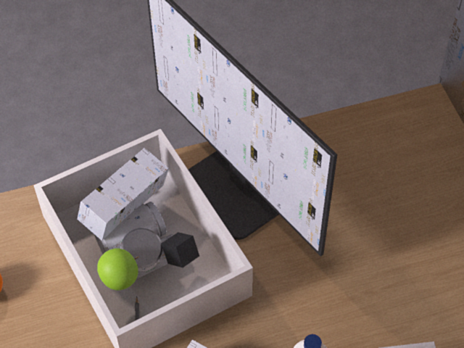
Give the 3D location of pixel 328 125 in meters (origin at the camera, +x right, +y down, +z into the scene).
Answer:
(0.225, -0.113, 2.287)

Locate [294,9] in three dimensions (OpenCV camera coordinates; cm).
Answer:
(23.6, -61.9, 367.5)

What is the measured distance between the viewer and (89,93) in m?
3.451

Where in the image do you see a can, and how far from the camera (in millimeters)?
[143,247], 1991 millimeters

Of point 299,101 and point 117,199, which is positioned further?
point 299,101

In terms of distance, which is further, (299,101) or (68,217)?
(299,101)

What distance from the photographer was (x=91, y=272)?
2.065 meters

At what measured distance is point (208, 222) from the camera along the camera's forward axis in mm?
2057

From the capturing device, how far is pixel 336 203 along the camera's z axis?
7.099ft

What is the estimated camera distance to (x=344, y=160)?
2230 millimetres

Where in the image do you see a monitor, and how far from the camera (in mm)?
(241, 133), 1970 mm

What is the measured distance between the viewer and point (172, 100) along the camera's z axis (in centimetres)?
218.6

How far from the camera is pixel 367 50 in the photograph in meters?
3.556

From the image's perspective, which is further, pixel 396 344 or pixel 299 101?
pixel 299 101

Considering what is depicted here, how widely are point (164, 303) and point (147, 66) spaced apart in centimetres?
164.4

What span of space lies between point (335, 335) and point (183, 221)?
0.417 m

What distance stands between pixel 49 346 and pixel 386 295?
2.299ft

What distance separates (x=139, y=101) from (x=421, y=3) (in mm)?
1143

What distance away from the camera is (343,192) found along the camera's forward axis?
2180 mm
